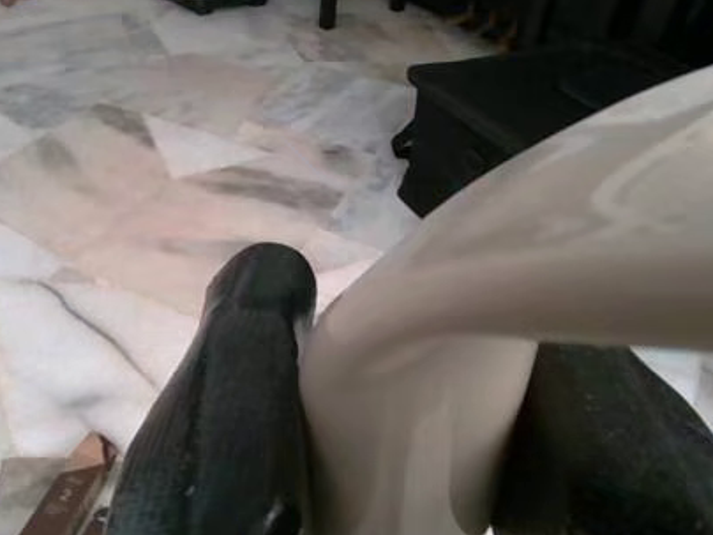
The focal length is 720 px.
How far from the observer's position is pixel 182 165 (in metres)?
1.307

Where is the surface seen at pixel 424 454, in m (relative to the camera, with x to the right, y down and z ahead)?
(0.006, 0.017, 0.065)

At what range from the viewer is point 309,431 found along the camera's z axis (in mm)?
68

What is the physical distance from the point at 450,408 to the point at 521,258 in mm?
14

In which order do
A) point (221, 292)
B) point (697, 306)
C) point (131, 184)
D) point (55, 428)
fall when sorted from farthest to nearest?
point (131, 184) > point (55, 428) > point (221, 292) > point (697, 306)

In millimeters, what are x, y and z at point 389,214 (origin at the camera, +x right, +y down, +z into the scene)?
(55, -93, 1258)

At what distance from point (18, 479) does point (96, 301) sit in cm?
30.0

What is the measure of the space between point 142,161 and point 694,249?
1326mm

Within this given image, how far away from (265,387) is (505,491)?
1.06 inches

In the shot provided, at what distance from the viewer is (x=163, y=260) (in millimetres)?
1101

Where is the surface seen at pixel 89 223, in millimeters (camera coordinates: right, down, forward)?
(-445, -74, 1151)

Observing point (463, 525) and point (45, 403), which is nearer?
point (463, 525)

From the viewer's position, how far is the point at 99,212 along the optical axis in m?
1.173

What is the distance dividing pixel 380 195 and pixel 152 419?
1.246m

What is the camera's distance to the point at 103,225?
1151mm

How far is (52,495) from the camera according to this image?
74.2cm

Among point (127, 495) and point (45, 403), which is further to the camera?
point (45, 403)

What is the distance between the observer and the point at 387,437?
6.4 cm

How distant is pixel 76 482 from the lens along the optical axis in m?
0.757

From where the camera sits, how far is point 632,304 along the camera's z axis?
0.060 m

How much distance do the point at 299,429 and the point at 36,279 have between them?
1.084 metres

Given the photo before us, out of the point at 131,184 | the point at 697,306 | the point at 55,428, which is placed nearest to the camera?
the point at 697,306
